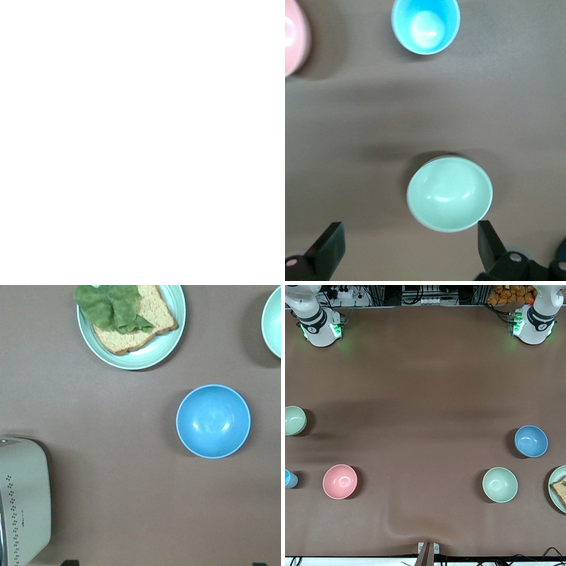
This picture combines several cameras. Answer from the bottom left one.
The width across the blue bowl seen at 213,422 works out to 5 inches.
